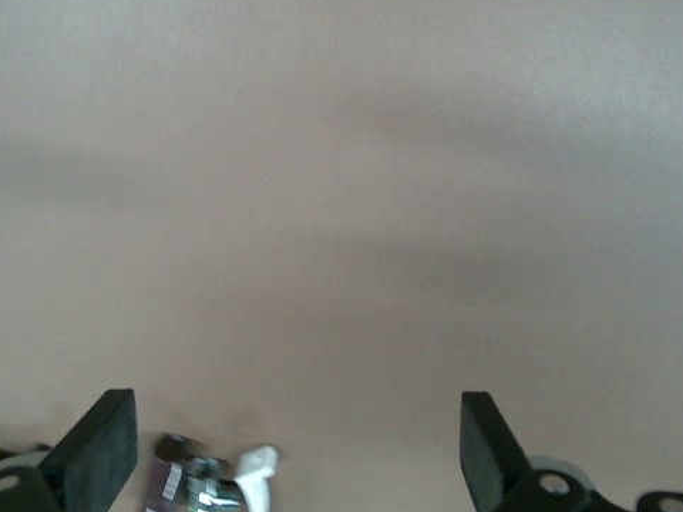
Q1. Along the gripper's pointing direction, would the white curved clip seen at (258, 464) lie beyond a 400 millimetres advance?
A1. no

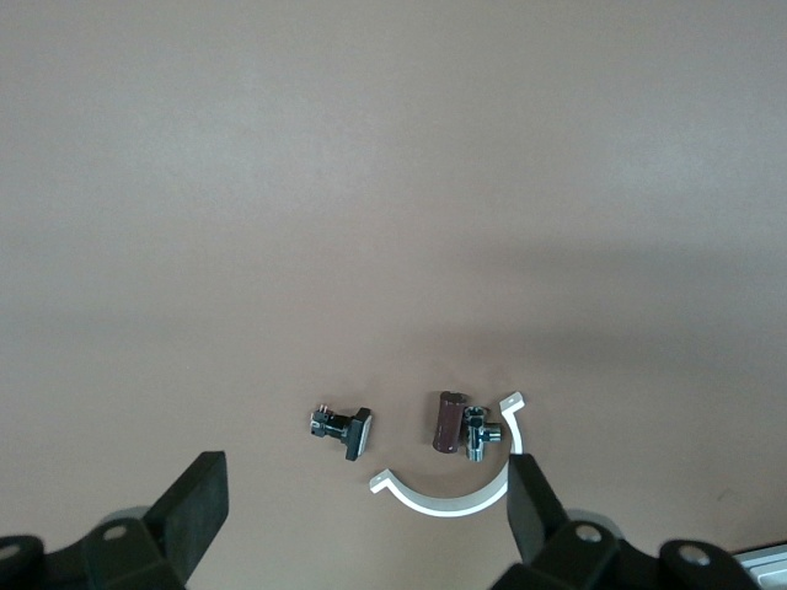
Q2. Along the gripper's pointing direction, would the white curved clip seen at (474, 503) lie beyond a 300 millimetres advance?
A2. yes

